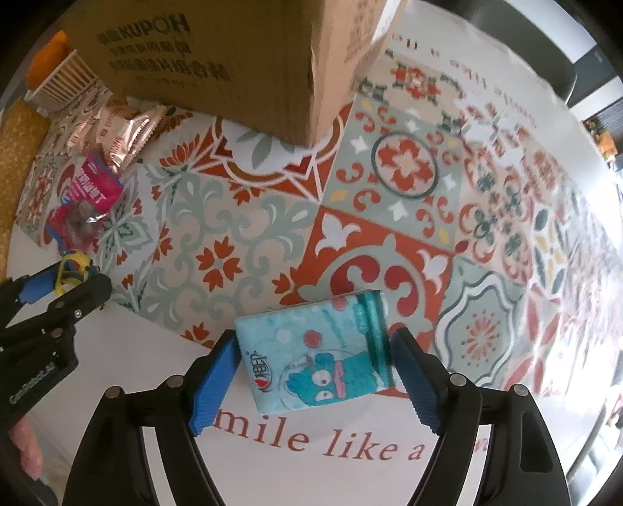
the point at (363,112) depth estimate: 14.3 centimetres
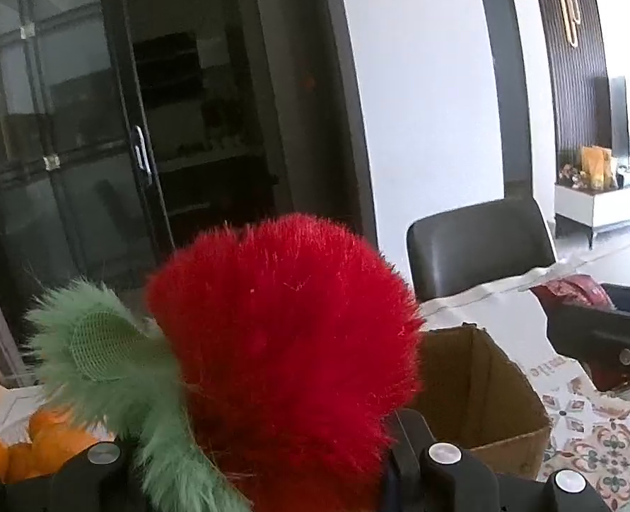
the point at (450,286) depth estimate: 79.7 centimetres
